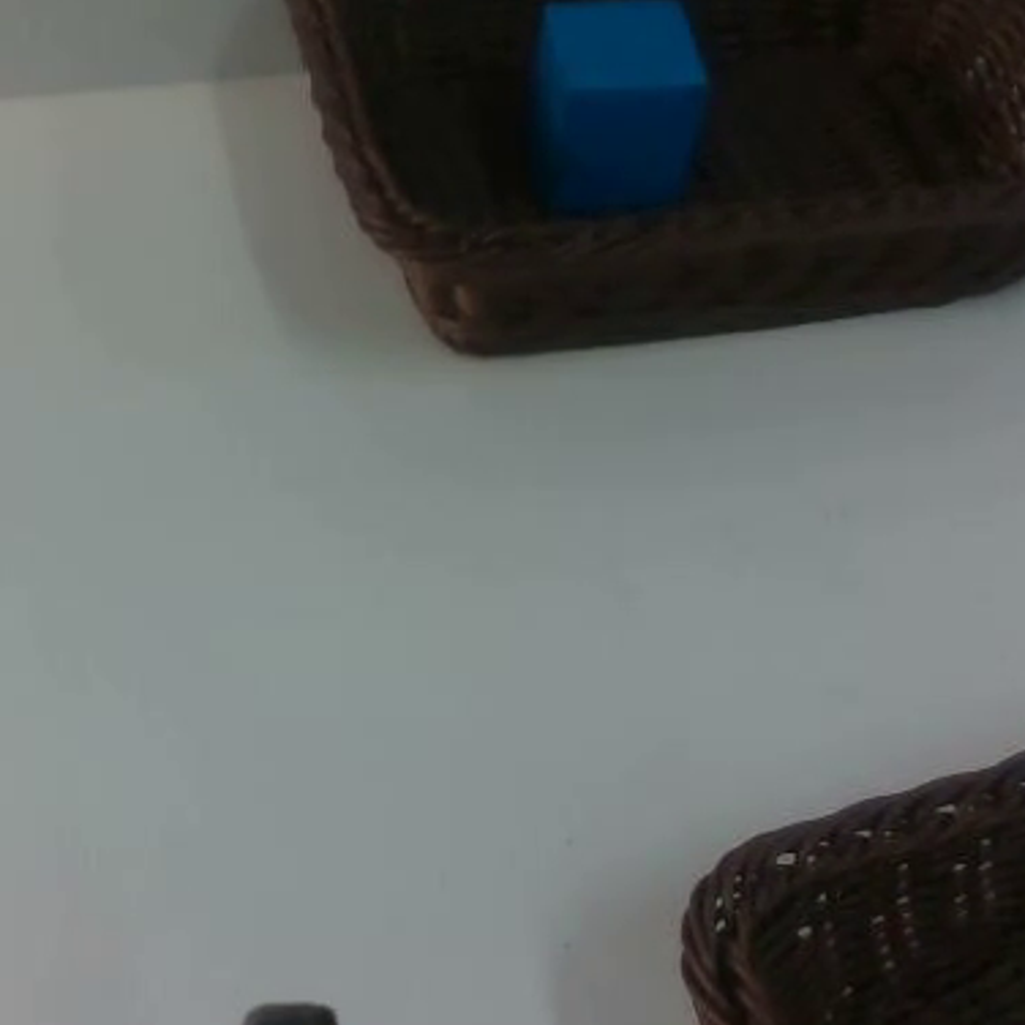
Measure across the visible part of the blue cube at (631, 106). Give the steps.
True size ~ 5.7 cm
Opposite edges: (535, 106), (704, 106)
Size in pixels = 704 - 535 = 169 px
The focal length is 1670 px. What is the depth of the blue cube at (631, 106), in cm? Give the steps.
Distance = focal length * true size / size in pixels = 1670 * 5.7 / 169 = 56.3 cm
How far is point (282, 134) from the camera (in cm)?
65.9
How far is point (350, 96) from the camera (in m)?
0.56
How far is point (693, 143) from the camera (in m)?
0.59
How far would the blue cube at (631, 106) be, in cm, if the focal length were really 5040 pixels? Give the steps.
Distance = focal length * true size / size in pixels = 5040 * 5.7 / 169 = 170.0 cm
